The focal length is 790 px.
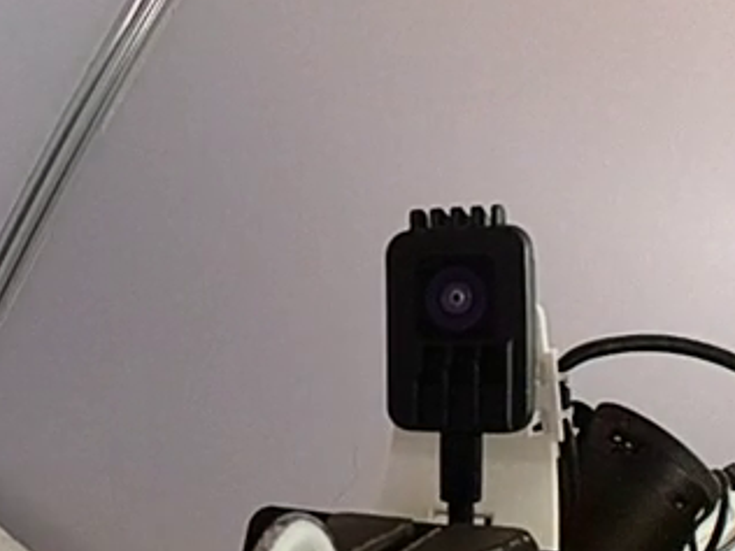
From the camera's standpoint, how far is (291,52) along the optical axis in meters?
0.819

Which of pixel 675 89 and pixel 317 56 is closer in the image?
pixel 675 89

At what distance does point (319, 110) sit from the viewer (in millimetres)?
807

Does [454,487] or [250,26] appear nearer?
[454,487]

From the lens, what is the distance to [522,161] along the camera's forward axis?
0.769m

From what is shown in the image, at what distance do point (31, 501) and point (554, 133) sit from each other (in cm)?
69.9

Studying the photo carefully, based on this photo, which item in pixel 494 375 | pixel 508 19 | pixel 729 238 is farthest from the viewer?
pixel 508 19

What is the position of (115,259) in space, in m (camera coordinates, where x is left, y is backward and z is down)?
(0.276, -0.829, -0.017)

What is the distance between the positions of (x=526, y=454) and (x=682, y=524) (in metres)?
0.088

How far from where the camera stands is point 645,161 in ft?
2.455

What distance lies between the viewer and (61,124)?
2.714 ft

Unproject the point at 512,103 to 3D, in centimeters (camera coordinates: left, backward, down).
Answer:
(-15.0, -77.5, -17.2)

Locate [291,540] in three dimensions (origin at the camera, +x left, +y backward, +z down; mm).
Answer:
(10, -105, 37)

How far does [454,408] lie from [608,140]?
0.636m

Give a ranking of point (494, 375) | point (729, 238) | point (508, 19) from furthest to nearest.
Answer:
point (508, 19) > point (729, 238) > point (494, 375)

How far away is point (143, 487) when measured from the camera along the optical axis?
0.798 m

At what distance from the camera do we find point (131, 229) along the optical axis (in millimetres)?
829

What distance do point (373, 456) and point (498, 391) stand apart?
603mm

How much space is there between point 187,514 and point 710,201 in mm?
623

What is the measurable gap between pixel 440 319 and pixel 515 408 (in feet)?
0.089

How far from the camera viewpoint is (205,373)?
0.800 meters

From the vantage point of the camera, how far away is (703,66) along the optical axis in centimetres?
74.6

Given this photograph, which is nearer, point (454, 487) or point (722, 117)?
point (454, 487)
